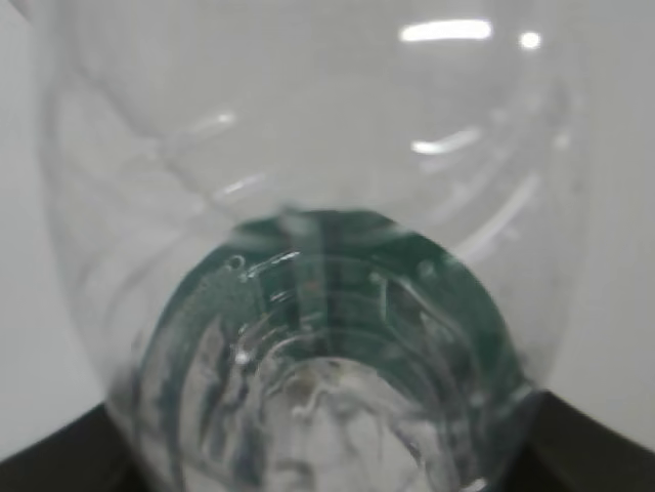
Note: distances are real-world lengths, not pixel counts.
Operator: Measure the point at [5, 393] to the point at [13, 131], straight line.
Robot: 25.4 centimetres
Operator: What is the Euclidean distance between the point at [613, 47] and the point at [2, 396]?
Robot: 48.9 centimetres
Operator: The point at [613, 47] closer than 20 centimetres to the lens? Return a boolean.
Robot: false
